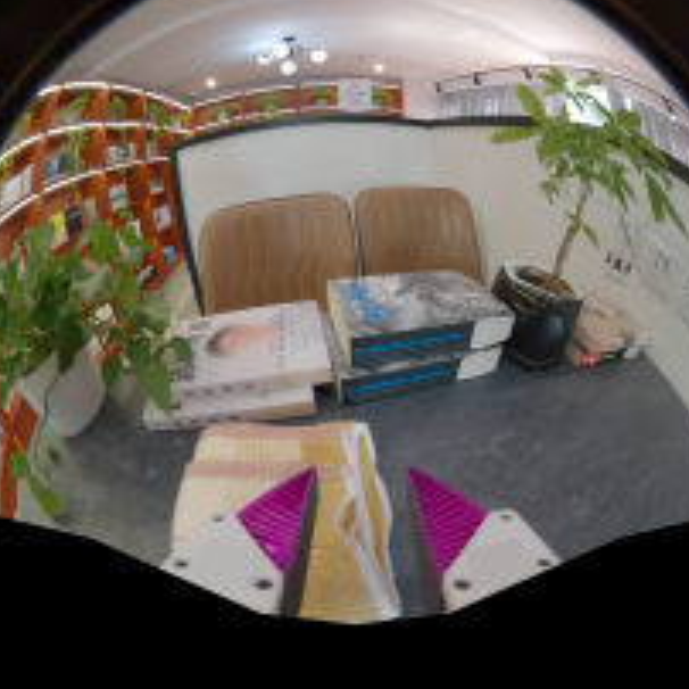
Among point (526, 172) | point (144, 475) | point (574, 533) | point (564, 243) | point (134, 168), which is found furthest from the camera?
point (134, 168)

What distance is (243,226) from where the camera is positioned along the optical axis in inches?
27.74

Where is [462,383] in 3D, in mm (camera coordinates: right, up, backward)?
(147, -49, -353)

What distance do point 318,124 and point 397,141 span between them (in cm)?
36.4

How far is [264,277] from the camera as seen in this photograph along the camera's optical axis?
2.491ft

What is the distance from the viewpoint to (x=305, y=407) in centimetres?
32.0

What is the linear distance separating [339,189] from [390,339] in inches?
45.17

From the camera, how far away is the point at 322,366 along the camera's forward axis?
31.9 centimetres

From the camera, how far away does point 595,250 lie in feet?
1.667

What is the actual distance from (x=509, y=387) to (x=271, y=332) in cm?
31.6

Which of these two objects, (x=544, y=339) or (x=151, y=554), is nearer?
(x=151, y=554)

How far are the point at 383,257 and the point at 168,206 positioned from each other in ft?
11.667

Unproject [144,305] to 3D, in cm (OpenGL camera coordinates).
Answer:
(-22.6, 4.6, -28.0)

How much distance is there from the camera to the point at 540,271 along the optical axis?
374mm

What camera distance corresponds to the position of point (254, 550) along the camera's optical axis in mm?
75

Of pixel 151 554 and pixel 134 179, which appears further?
pixel 134 179

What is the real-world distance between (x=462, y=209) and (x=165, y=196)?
3660mm

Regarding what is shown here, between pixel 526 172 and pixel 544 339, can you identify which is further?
pixel 526 172

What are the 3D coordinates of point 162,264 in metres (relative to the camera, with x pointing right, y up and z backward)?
(-2.059, 0.914, -2.814)

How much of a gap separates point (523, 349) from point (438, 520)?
13.23 inches

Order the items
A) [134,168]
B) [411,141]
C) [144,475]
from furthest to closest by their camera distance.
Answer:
[134,168] → [411,141] → [144,475]

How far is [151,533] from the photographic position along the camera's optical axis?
0.197m

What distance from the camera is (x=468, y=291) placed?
1.212ft
